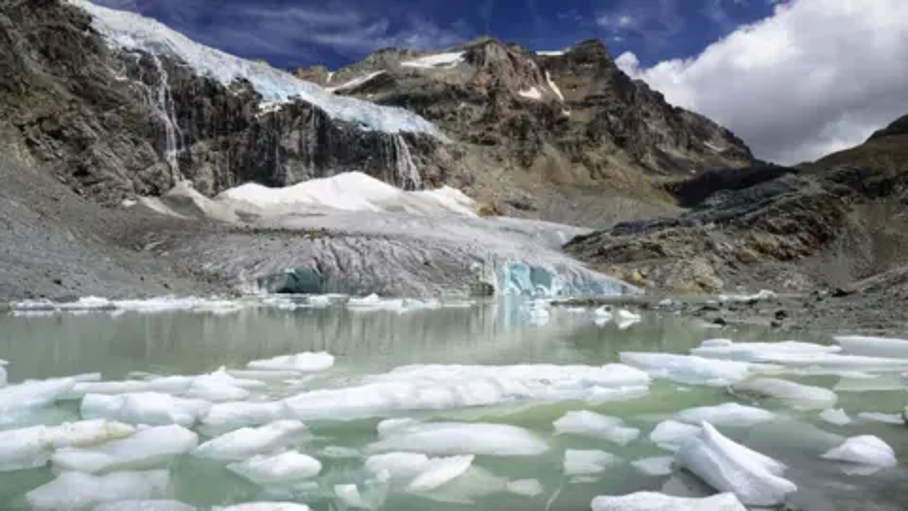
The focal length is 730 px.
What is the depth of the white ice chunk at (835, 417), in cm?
688.7
